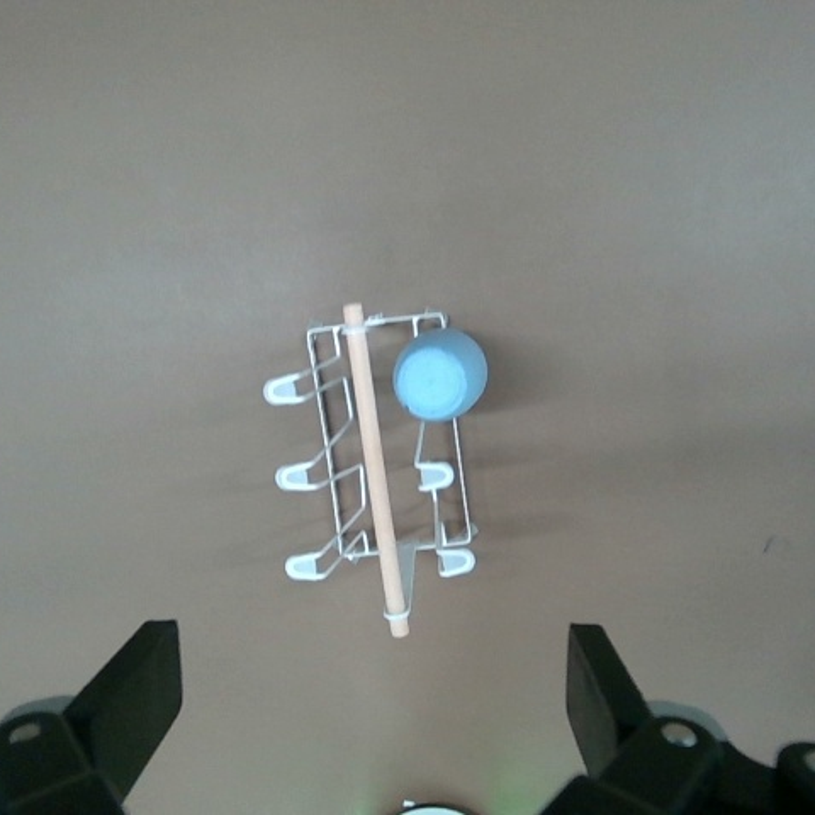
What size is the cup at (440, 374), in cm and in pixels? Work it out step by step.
True size: about 7.7 cm
Edges: (406, 409), (474, 341)
Apparent size = sqrt((474 - 406)^2 + (409 - 341)^2) = 96 px
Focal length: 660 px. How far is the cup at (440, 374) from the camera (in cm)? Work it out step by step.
Distance from the camera = focal length * true size / apparent size = 660 * 7.7 / 96 = 52.9 cm
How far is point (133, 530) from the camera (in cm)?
68.1
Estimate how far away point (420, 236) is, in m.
0.628
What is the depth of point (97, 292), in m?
0.647
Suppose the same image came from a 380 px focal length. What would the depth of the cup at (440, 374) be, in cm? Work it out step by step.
Distance from the camera = focal length * true size / apparent size = 380 * 7.7 / 96 = 30.5 cm
